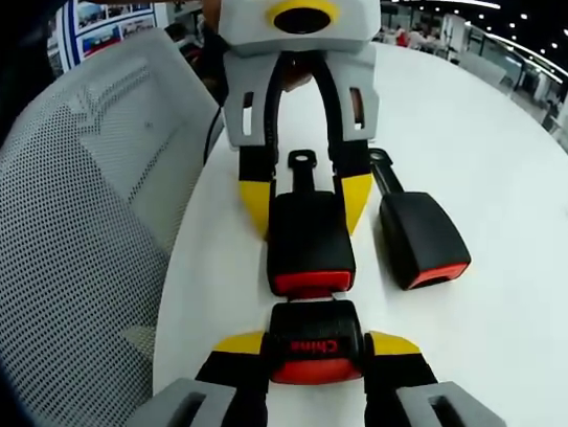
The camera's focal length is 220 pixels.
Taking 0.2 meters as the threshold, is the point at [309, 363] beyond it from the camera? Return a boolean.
False
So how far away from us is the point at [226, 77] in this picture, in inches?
It's 4.7 inches away.
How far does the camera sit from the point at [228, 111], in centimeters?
Roughly 13.0 centimeters from the viewpoint.
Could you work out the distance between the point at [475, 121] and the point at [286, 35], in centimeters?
Best guess: 46.4 centimeters.
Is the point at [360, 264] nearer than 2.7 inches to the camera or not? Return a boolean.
False
